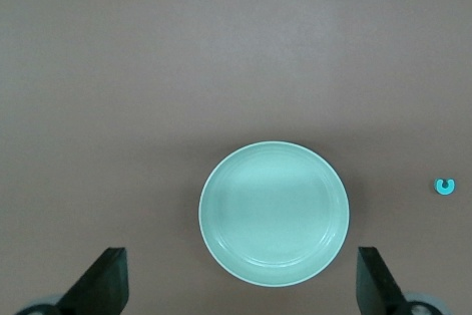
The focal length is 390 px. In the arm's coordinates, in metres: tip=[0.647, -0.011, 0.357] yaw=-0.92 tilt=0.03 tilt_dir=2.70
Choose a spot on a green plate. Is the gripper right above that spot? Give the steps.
Green plate: at (275, 207)
Going straight down, the gripper lands at: (268, 127)
Offset right in the image ~ 0.008 m
Offset up in the image ~ -0.109 m
Image right, in the arm's axes = (cos(yaw), sin(yaw)) = (cos(-0.92), sin(-0.92)) = (0.606, -0.796)
Image up, in the arm's axes = (-sin(yaw), cos(yaw)) = (0.796, 0.606)
Move = offset right * image right + offset up * image up = 0.008 * (0.606, -0.796) + (-0.109) * (0.796, 0.606) = (-0.082, -0.072) m
New position = tip + move = (0.647, -0.011) + (-0.082, -0.072) = (0.565, -0.083) m
Distance to move = sqrt((-0.082)**2 + (-0.072)**2) = 0.109 m
Lined up (within 0.02 m)? 0.109 >= 0.02, so no
